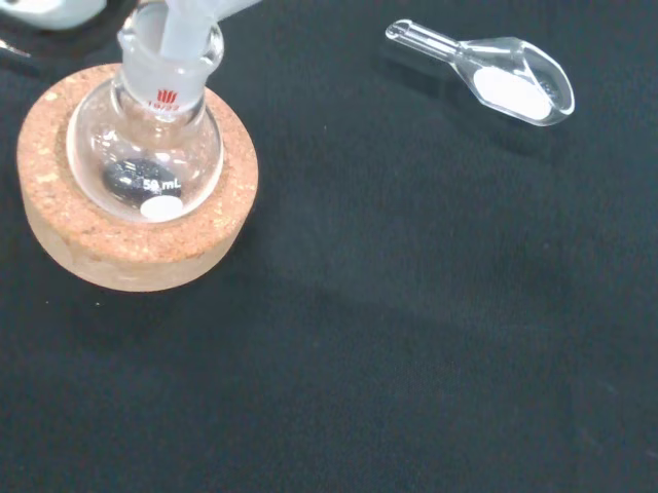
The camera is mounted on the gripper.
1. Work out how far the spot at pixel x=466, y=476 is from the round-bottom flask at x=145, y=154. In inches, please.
About 7in.
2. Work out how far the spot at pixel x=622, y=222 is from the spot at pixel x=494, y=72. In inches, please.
About 4in.
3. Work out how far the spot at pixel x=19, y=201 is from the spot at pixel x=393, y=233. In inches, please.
About 6in.
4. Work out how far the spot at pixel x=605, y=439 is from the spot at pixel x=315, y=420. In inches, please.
About 5in.
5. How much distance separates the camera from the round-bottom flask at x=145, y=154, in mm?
About 196mm.
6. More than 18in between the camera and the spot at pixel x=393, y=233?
No.
